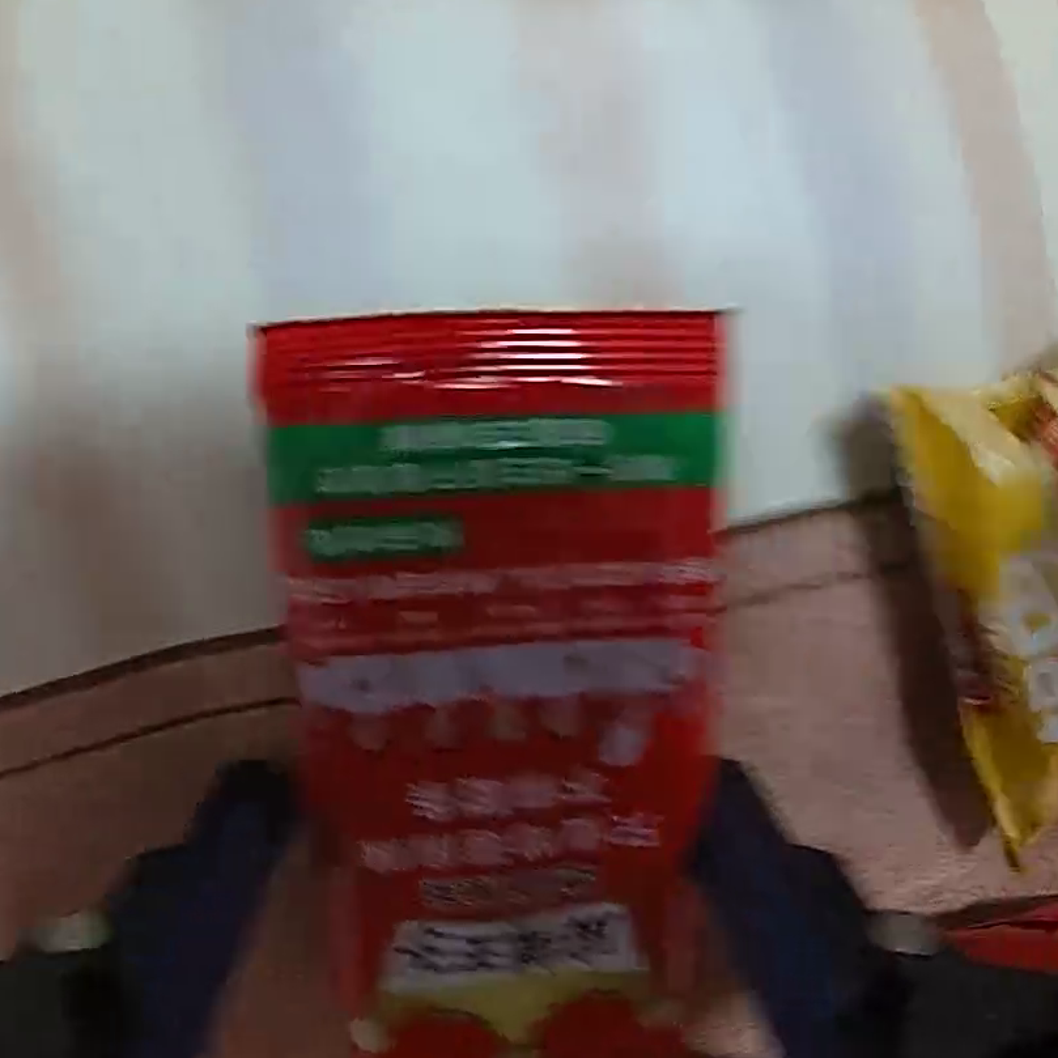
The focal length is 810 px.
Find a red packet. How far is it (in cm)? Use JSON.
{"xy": [493, 494], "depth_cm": 8.0}
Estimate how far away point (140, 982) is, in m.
0.066
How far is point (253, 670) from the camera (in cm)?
10.6
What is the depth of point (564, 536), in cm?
8.2
